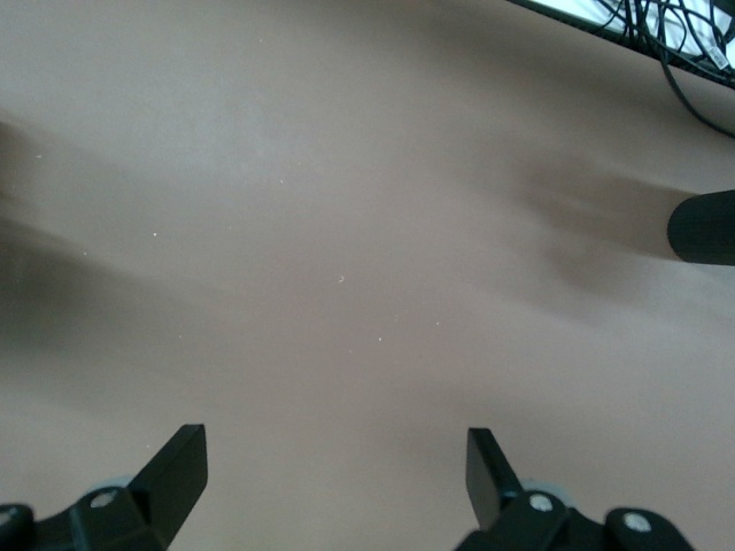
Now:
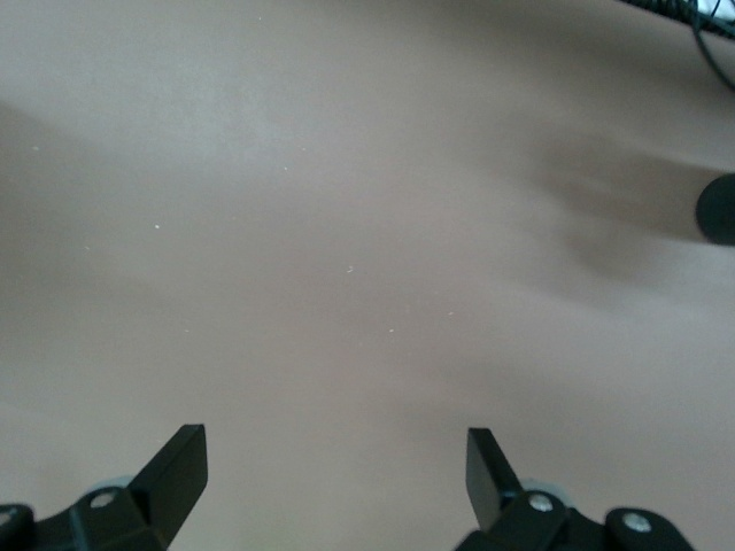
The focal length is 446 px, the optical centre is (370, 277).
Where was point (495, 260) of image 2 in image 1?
[480, 272]
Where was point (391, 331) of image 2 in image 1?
[379, 339]
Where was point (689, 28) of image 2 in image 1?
[658, 61]
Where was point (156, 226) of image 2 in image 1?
[154, 234]
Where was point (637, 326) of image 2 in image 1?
[614, 338]
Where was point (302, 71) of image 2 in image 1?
[299, 90]
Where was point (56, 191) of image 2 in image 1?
[57, 197]
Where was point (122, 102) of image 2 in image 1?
[125, 114]
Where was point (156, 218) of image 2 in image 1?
[154, 226]
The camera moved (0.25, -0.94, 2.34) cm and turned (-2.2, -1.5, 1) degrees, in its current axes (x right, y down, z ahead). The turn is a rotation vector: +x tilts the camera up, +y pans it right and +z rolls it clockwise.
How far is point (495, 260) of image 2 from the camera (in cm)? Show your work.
Same point in image 1: (480, 272)
Lens distortion: small
With the camera's turn undone = (480, 272) rotated by (2.2, 1.5, -1) degrees = (492, 253)
Shift in y = 253 − 260 = -7 px, too small to triangulate
Estimated depth ≈ 59.1 cm
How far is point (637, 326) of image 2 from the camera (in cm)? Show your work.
Same point in image 1: (614, 338)
Lens distortion: small
With the camera's turn undone = (614, 338) rotated by (2.2, 1.5, -1) degrees = (629, 317)
Shift in y = 317 − 326 = -9 px, too small to triangulate
Estimated depth ≈ 59.9 cm
